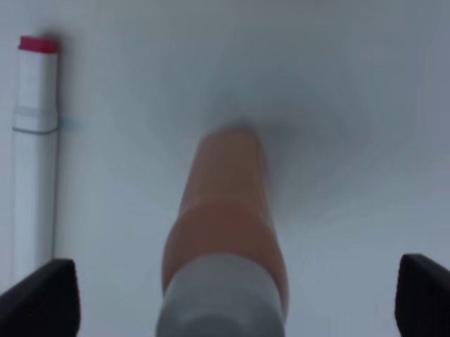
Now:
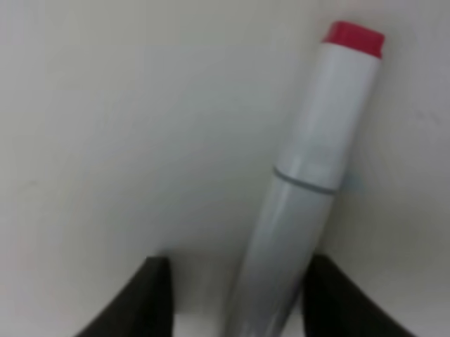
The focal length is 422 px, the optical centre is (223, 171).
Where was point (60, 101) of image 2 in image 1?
out of view
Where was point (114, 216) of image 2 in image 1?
out of view
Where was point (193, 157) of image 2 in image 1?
out of view
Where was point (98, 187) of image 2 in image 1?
out of view
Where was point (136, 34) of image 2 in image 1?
out of view
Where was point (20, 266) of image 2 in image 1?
out of view
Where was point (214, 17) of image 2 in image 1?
out of view
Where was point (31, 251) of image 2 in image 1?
out of view
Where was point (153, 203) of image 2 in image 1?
out of view
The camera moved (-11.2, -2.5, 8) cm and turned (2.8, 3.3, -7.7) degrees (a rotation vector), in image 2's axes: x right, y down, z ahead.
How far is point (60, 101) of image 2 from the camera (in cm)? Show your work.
In image 1: out of view, so can't triangulate
Estimated depth: about 11.4 cm
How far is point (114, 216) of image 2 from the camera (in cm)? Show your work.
In image 1: out of view, so can't triangulate
Estimated depth: about 12.2 cm
